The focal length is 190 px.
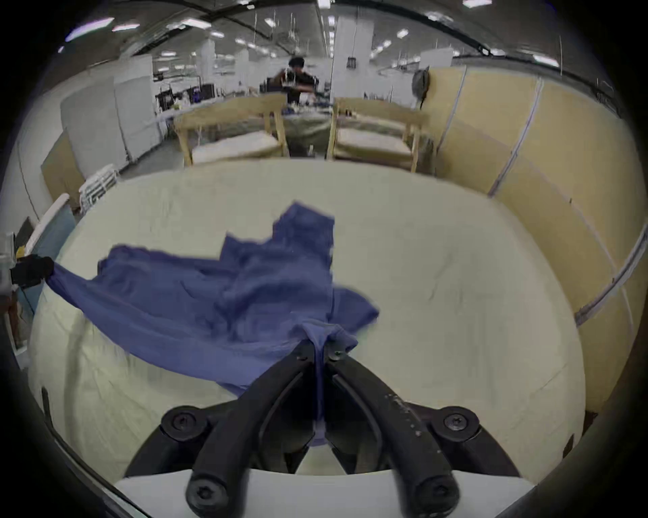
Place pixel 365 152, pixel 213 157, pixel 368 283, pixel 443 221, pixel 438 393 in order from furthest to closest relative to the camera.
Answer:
pixel 365 152 > pixel 213 157 > pixel 443 221 > pixel 368 283 > pixel 438 393

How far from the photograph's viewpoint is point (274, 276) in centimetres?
22.5

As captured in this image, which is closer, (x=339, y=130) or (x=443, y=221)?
(x=443, y=221)

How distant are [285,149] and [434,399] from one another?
1.135 meters

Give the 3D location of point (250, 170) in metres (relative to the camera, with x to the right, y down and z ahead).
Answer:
(-0.231, -0.281, 0.533)

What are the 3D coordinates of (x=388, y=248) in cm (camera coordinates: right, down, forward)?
(12.2, -2.2, 34.9)

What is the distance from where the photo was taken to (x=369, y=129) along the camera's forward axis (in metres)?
1.254

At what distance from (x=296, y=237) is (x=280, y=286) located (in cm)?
13.0

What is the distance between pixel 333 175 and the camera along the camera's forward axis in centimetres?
52.9

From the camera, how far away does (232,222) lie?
0.366 m

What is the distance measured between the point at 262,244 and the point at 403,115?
0.891m

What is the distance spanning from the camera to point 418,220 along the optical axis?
1.375ft

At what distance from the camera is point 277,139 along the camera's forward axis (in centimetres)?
90.6

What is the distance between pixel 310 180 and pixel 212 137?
1562 mm

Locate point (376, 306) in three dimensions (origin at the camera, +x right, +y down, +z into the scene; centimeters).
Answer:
(7.7, 6.9, 26.8)

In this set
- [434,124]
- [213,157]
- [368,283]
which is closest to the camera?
[368,283]

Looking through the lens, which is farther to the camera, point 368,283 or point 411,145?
point 411,145

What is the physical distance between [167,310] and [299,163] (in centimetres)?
55.9

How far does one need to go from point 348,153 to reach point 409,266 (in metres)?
0.892

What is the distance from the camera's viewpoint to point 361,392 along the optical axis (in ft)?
0.219

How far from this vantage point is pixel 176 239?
1.068 ft

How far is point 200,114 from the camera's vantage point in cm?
48.0

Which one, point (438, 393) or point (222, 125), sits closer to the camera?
point (438, 393)
